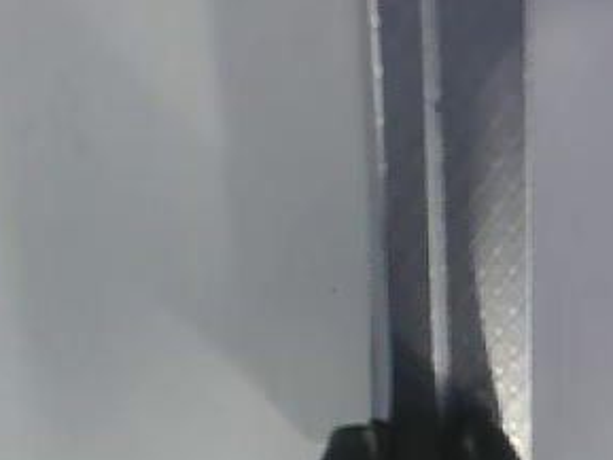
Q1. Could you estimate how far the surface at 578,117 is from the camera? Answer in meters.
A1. 0.133

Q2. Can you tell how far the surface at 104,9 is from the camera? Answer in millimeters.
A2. 132

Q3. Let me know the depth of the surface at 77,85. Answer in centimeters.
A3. 13.5

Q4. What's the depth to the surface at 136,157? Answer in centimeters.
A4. 13.8

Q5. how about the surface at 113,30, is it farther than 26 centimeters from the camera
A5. No.

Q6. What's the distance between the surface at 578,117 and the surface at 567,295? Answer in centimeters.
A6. 2.5

